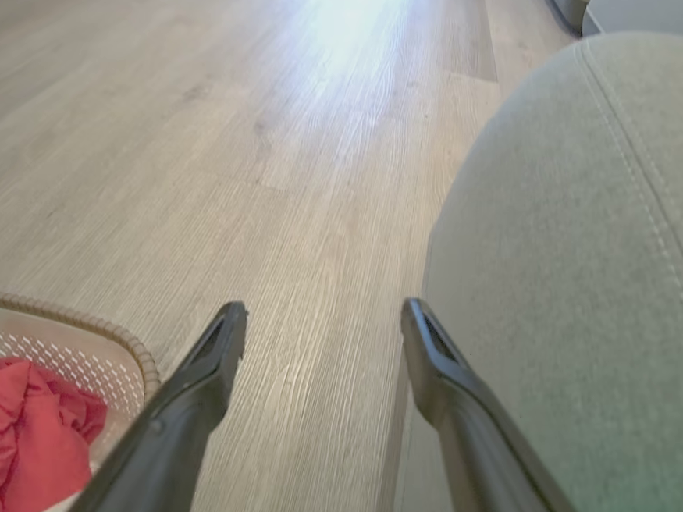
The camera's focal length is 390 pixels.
By how much does the camera's distance to pixel 8,277 exceed its distance to pixel 592,113? (Unit: centimetres) A rough figure will do.
25cm

Distance of pixel 592,113 relative to pixel 353,55? (Unit: centimetres) A rough figure will do.
90cm

Depth of pixel 353,55 from the viewer? (Unit: centimetres) A rough figure will do.
99cm

Looking at this photo, what's the depth of pixel 514,360? (Unit: centimetres) A rough figure will do.
17cm

distance camera pixel 314,45
(Unit: centimetres) A rough figure will do.
100cm

Need the closer of pixel 627,191 and pixel 658,277 to the camera.
pixel 658,277

